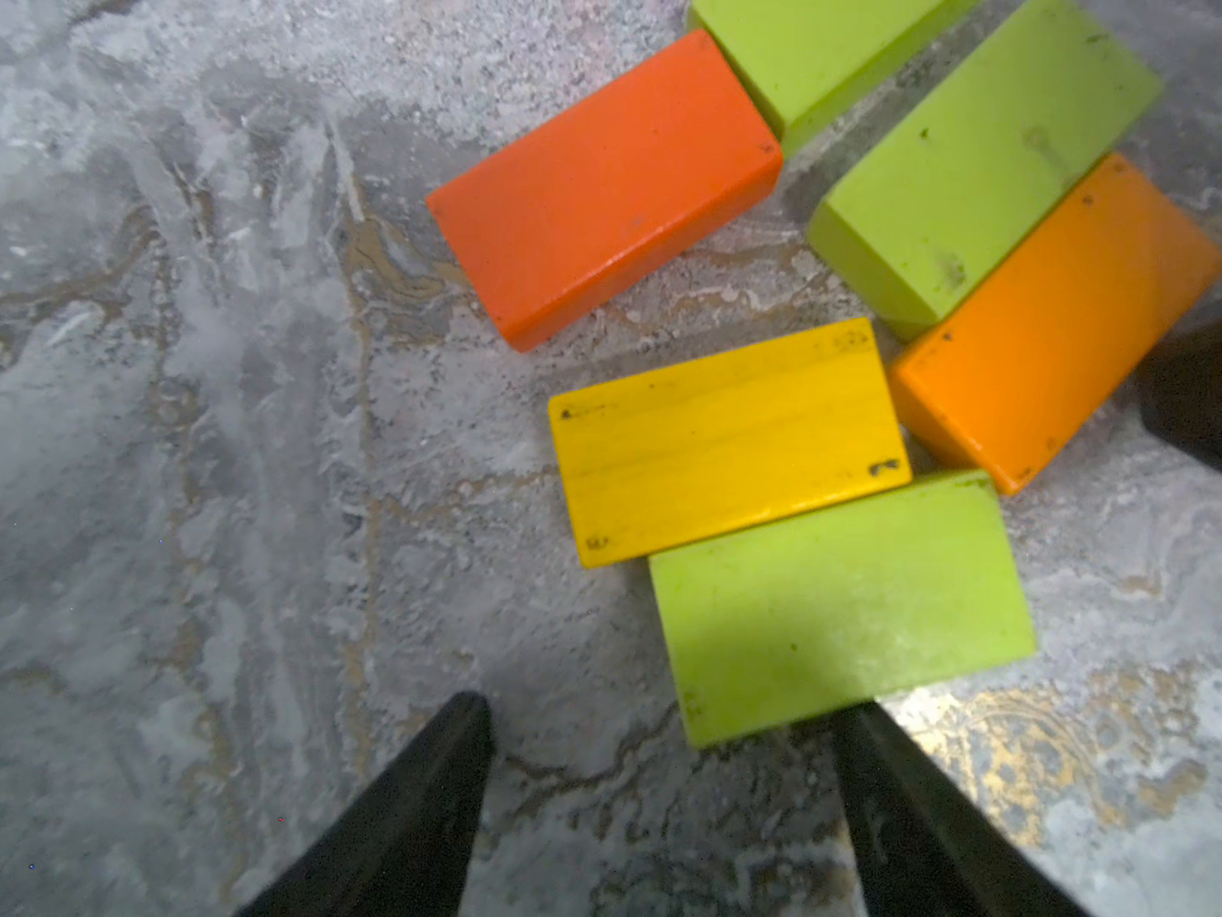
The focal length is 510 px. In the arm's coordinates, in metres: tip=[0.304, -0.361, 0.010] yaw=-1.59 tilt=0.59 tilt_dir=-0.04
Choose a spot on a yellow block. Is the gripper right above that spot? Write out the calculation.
Yellow block: at (706, 447)
Spot straight below the gripper: (663, 723)
Gap right in the image ≈ 0.007 m
Gap up in the image ≈ 0.047 m
Image right, in the arm's axes = (cos(yaw), sin(yaw)) = (cos(-1.59), sin(-1.59)) = (-0.019, -1.000)
Image up, in the arm's axes = (-sin(yaw), cos(yaw)) = (1.000, -0.019)
Move = gap right × image right + gap up × image up = 0.007 × (-0.019, -1.000) + 0.047 × (1.000, -0.019) = (0.047, -0.008) m
Target = tip + move = (0.304, -0.361) + (0.047, -0.008) = (0.351, -0.369) m
Distance to move = √(0.047² + (-0.008)²) = 0.048 m
Lined up (within 0.02 m)? 0.048 ≥ 0.02, so no
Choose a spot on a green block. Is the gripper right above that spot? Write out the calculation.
Green block: at (823, 609)
Spot straight below the gripper: (663, 723)
Gap right in the image ≈ 0.026 m
Gap up in the image ≈ 0.022 m
Image right, in the arm's axes = (cos(yaw), sin(yaw)) = (cos(-1.59), sin(-1.59)) = (-0.019, -1.000)
Image up, in the arm's axes = (-sin(yaw), cos(yaw)) = (1.000, -0.019)
Move = gap right × image right + gap up × image up = 0.026 × (-0.019, -1.000) + 0.022 × (1.000, -0.019) = (0.022, -0.026) m
Target = tip + move = (0.304, -0.361) + (0.022, -0.026) = (0.326, -0.387) m
Distance to move = √(0.022² + (-0.026)²) = 0.034 m
Lined up (within 0.02 m)? 0.034 ≥ 0.02, so no
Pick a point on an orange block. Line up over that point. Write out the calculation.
Orange block: at (655, 160)
Spot straight below the gripper: (663, 723)
Gap right in the image ≈ -0.001 m
Gap up in the image ≈ 0.094 m
Image right, in the arm's axes = (cos(yaw), sin(yaw)) = (cos(-1.59), sin(-1.59)) = (-0.019, -1.000)
Image up, in the arm's axes = (-sin(yaw), cos(yaw)) = (1.000, -0.019)
Move = gap right × image right + gap up × image up = -0.001 × (-0.019, -1.000) + 0.094 × (1.000, -0.019) = (0.094, -0.001) m
Target = tip + move = (0.304, -0.361) + (0.094, -0.001) = (0.398, -0.362) m
Distance to move = √(0.094² + (-0.001)²) = 0.094 m
Lined up before moving (within 0.02 m)? 0.094 ≥ 0.02, so no
